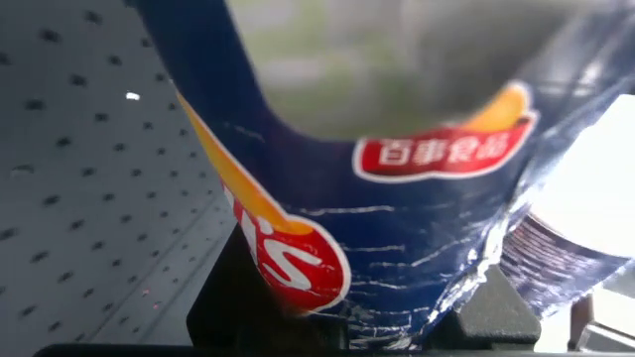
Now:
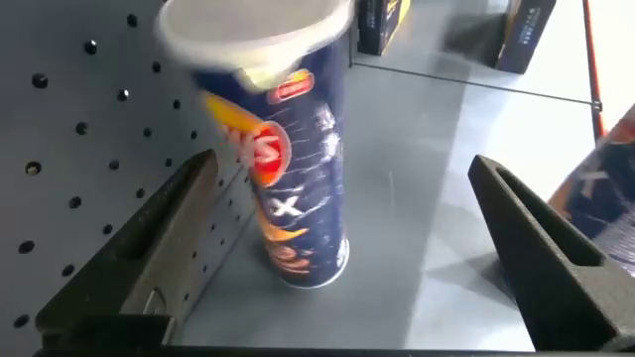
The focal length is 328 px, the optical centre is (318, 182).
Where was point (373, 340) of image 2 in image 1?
out of view
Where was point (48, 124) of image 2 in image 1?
[23, 199]
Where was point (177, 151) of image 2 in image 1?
[134, 209]
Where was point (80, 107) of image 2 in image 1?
[52, 184]
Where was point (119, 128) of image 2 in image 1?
[83, 196]
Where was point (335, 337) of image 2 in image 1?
out of view
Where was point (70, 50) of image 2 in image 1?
[48, 144]
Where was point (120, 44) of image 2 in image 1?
[90, 134]
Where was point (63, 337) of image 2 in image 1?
on the gripper
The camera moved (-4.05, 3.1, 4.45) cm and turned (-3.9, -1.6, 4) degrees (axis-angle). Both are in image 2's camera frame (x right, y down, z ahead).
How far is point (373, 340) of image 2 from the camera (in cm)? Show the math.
Match in image 1: out of view, so can't triangulate
Estimated depth ≈ 23.0 cm
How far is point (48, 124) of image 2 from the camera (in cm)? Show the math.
Match in image 1: (23, 199)
Lens distortion: small
Without the rotation = (23, 199) rotated by (3.9, 1.6, -4) degrees = (41, 196)
Shift in y = 196 - 124 = 72 px
Pixels from centre = 196 - 182 = 14 px
Depth = (focal length · move down - pixels from centre · move ahead) / shift = (328 · 3.1 - 14 · 4.45) / 72 = (1016.8 - 62.3) / 72 = 954.5 / 72 = 13.3 cm
